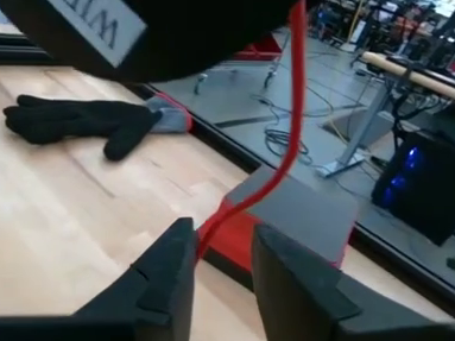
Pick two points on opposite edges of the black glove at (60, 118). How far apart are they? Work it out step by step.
True size: about 14.2 cm
Endpoints: (8, 108), (143, 136)
Size in pixels = sqrt((143 - 8)^2 + (136 - 108)^2) = 138 px
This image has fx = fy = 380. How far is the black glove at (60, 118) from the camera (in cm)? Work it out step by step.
Distance = focal length * true size / size in pixels = 380 * 14.2 / 138 = 39.1 cm
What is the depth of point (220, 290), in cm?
28.5
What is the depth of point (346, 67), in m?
4.87
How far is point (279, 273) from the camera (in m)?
0.08
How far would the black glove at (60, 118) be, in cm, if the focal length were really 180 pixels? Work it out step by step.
Distance = focal length * true size / size in pixels = 180 * 14.2 / 138 = 18.5 cm
